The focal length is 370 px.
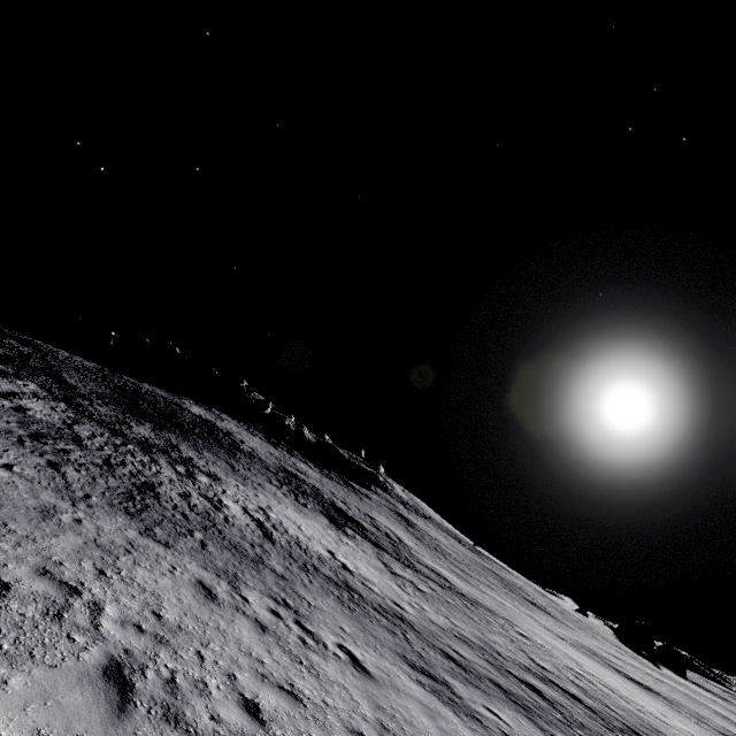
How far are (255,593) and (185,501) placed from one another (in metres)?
6.71

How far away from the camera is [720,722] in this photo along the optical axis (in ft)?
104

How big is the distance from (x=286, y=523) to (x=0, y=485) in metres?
13.7

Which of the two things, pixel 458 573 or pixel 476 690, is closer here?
pixel 476 690

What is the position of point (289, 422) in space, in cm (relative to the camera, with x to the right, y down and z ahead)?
(-1444, 1001, 6744)

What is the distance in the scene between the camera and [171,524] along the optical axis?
11.8 meters

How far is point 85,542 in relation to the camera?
8086 millimetres

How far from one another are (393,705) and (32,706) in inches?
256

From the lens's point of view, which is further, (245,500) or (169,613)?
(245,500)

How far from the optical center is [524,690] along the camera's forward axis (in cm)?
1316

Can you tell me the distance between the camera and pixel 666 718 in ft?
70.2

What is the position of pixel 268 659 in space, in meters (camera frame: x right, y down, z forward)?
(-1.89, 5.54, 6.99)

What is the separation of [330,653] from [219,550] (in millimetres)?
5036

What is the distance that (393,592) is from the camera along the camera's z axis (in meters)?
18.0

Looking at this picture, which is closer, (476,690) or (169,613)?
(169,613)

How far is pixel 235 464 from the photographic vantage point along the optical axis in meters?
29.8

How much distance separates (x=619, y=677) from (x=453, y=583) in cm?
1335

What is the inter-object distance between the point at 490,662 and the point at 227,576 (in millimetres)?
11357

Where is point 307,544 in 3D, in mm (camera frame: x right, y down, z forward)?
(-3017, 8822, 18391)

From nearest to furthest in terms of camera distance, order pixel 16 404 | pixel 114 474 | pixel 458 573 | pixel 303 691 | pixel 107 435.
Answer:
1. pixel 303 691
2. pixel 114 474
3. pixel 16 404
4. pixel 107 435
5. pixel 458 573

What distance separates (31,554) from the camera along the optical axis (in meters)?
6.62

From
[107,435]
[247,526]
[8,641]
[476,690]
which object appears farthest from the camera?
[107,435]

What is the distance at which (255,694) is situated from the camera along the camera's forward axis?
581 cm
